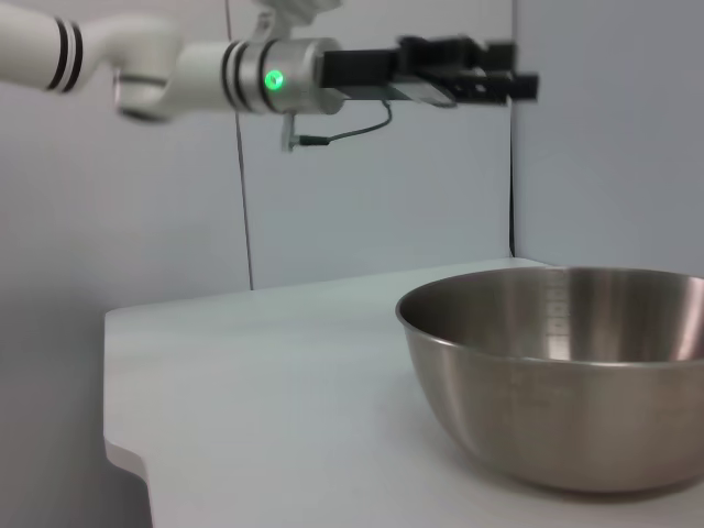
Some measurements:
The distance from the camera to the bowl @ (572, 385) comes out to 14.5 in.
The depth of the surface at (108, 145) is 32.2 in.
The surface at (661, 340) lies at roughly 19.8 in from the camera.
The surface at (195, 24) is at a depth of 32.7 in.
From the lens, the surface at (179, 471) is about 18.6 in away.
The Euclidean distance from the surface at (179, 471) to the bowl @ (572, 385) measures 10.9 in.
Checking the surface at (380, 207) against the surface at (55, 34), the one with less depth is the surface at (55, 34).
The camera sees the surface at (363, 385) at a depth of 23.7 in.
